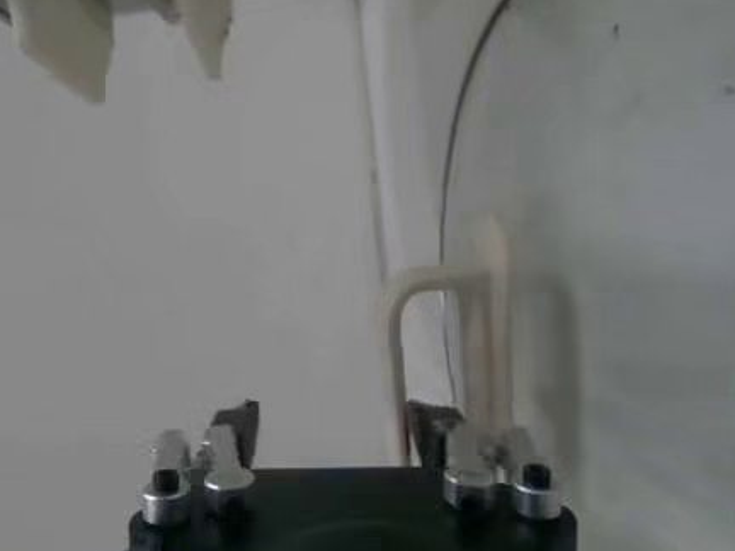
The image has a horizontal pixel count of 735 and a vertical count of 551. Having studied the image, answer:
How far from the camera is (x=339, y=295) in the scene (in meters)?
0.57

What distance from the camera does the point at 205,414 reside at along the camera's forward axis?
558mm

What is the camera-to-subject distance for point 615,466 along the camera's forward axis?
0.20 metres

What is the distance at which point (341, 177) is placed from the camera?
563mm

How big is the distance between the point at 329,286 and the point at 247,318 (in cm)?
8.9

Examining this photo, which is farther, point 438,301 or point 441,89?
point 438,301

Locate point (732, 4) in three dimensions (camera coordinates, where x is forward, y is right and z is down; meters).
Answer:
(0.132, 0.079, -0.059)

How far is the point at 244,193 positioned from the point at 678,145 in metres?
0.45

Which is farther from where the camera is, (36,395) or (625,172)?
(36,395)

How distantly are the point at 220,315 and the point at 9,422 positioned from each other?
24.5cm

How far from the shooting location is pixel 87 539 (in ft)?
1.80

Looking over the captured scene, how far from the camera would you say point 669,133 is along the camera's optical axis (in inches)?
6.07

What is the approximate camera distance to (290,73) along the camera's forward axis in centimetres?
55.1

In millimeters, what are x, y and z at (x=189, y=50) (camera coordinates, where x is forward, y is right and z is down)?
(536, -175, -222)

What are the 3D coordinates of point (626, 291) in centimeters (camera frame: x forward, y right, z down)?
(18.0, 7.8, 0.5)

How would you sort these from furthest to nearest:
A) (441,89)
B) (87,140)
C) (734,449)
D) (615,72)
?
(87,140), (441,89), (615,72), (734,449)

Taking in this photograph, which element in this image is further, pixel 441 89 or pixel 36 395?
pixel 36 395

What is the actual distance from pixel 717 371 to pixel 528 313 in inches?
4.00

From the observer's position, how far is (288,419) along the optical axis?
56.9 centimetres

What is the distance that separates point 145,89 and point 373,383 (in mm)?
373

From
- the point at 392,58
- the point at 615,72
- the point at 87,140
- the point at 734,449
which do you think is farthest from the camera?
the point at 87,140

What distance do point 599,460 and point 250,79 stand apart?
47.2 centimetres

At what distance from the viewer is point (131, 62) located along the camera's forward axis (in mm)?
529
